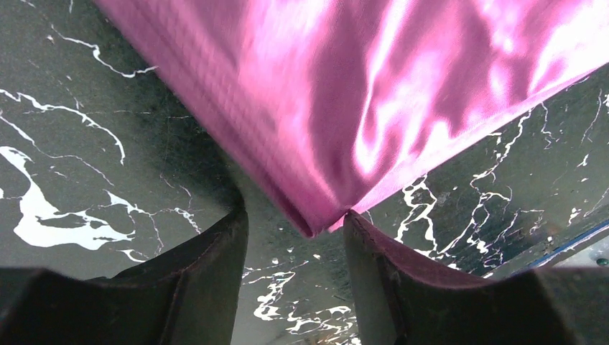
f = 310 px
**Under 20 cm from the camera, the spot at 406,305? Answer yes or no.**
Yes.

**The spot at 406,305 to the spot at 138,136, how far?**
About 9.8 cm.

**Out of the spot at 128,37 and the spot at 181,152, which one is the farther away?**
The spot at 181,152.

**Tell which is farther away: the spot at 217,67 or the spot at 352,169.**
The spot at 352,169.

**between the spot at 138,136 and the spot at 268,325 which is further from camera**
The spot at 268,325.

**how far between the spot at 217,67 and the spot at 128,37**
About 2.5 cm.

